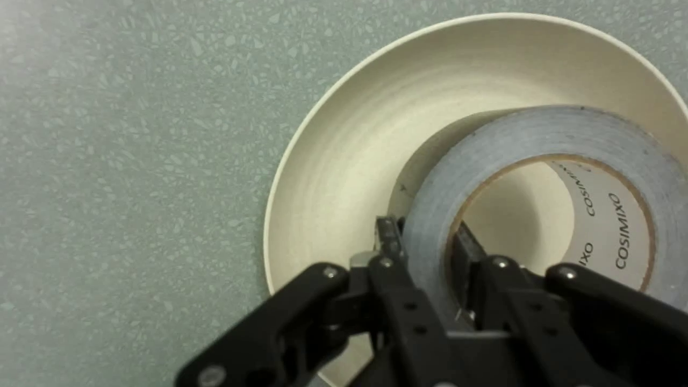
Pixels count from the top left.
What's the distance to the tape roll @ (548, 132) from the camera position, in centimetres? 14.8 cm.
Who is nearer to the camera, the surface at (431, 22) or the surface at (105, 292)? The surface at (431, 22).
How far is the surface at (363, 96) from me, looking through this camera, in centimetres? 21.6 cm.
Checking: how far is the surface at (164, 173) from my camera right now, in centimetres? 24.4 cm.
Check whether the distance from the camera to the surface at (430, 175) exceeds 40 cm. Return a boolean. False
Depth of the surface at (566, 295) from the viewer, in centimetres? 11.5 cm.
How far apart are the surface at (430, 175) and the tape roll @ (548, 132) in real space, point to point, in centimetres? 4.6 cm.
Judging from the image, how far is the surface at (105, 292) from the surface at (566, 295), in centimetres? 27.4 cm.
